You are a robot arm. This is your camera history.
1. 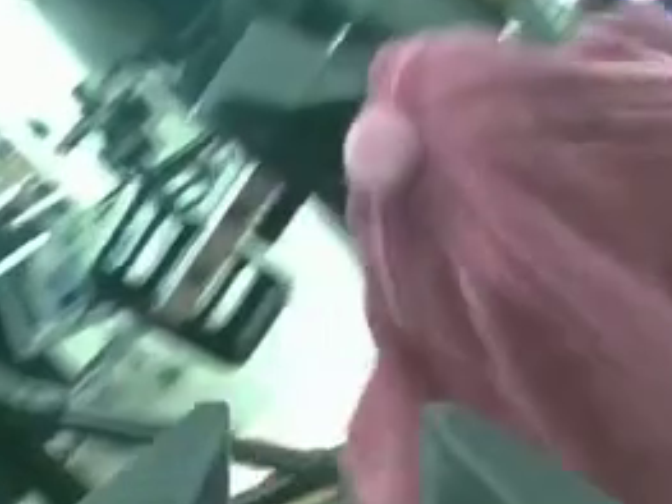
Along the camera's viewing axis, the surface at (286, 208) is 251 mm out.
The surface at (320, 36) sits 224 mm from the camera.
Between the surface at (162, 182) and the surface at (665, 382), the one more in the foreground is the surface at (665, 382).
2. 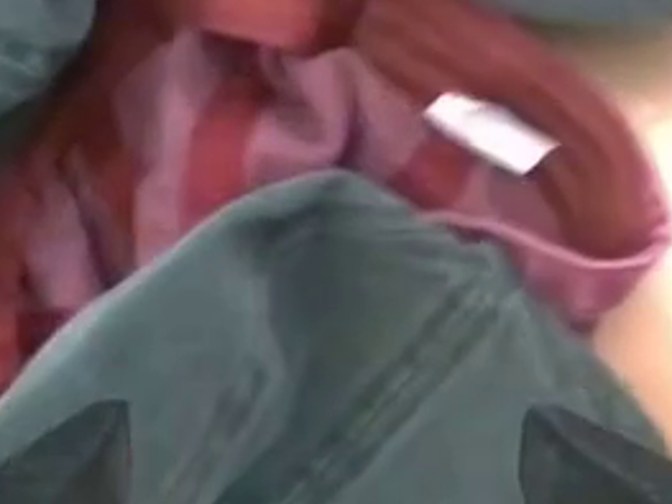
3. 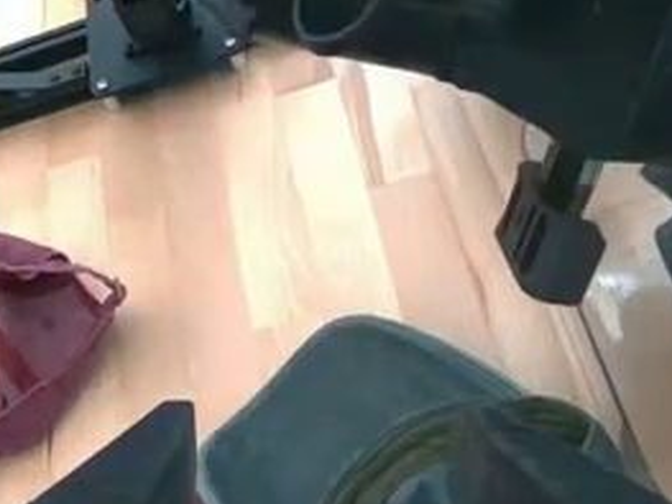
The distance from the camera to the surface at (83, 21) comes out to 703 mm.
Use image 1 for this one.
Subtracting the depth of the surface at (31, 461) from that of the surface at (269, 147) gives -381 mm.
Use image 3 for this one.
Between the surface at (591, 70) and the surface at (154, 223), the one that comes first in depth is the surface at (591, 70).
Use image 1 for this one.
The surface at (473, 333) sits 143 mm from the camera.
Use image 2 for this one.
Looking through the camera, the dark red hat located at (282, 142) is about 215 mm away.
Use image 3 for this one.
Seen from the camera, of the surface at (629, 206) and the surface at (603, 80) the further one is the surface at (629, 206).
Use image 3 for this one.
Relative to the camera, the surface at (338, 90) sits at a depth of 631 mm.
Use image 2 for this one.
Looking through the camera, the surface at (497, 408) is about 195 mm away.
